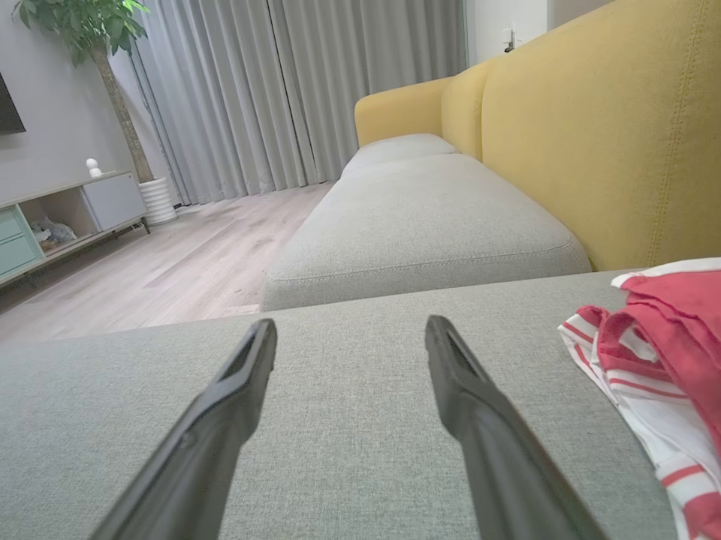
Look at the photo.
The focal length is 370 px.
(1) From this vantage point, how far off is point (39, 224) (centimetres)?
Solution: around 222.0 centimetres
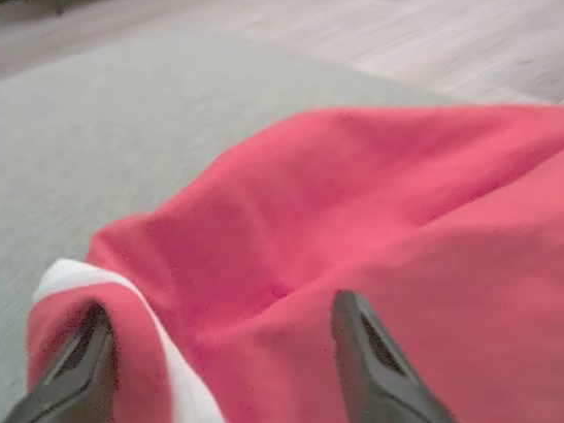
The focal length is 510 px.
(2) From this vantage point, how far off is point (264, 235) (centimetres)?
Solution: around 14.6 centimetres
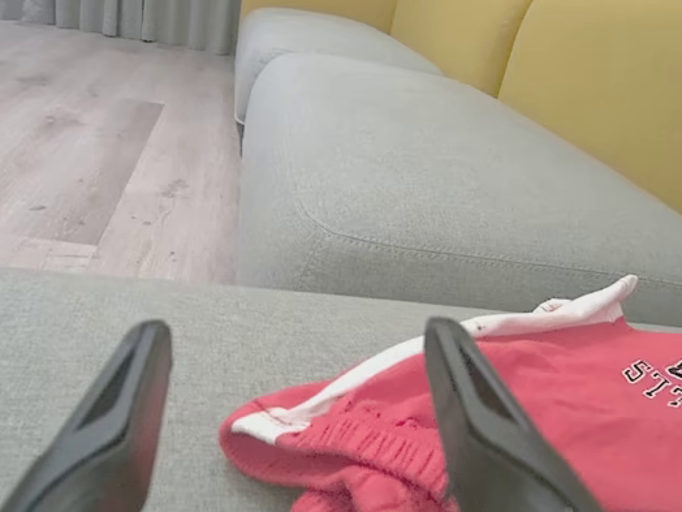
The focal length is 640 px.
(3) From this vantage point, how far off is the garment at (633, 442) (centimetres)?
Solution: around 24.8 centimetres
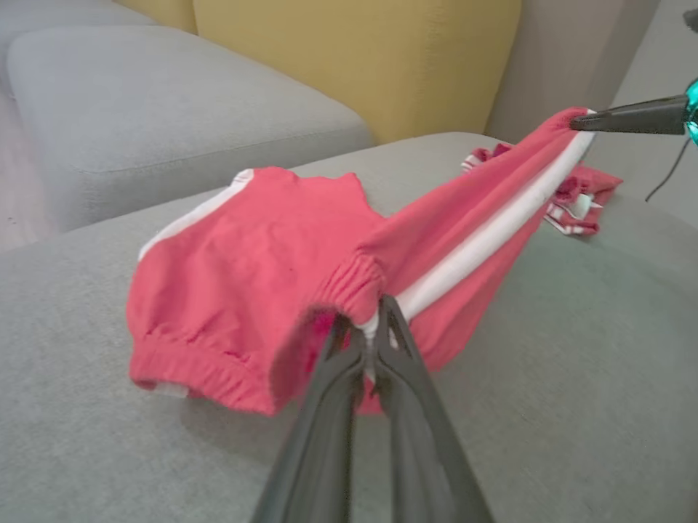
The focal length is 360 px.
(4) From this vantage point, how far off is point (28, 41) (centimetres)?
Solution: around 98.0 centimetres
